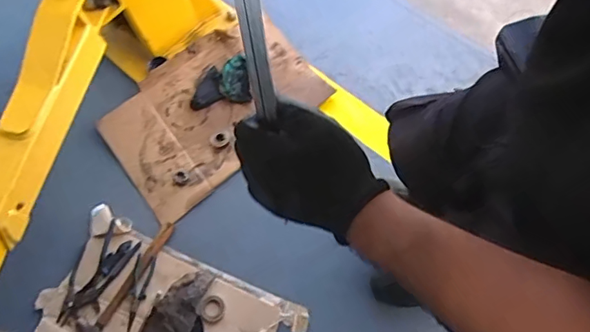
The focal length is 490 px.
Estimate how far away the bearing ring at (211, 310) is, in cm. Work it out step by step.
Edges: (212, 295), (212, 325)
True span ~ 7.5 cm
Apparent span = 325 - 295 = 30 px
Depth = focal length * true span / apparent span = 490 * 7.5 / 30 = 122.5 cm
